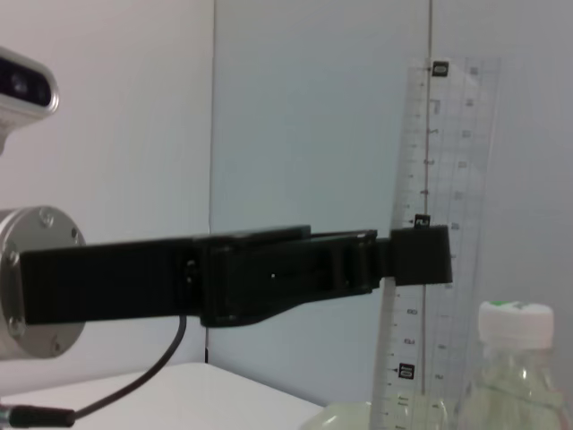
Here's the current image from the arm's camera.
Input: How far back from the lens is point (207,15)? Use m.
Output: 0.797 m.
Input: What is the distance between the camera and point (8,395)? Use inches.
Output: 25.1 in.
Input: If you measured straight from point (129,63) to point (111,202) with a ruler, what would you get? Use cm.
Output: 18.4 cm.
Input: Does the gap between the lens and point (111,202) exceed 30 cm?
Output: Yep.
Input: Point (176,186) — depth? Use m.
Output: 0.776 m.
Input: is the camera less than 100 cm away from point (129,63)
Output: Yep.
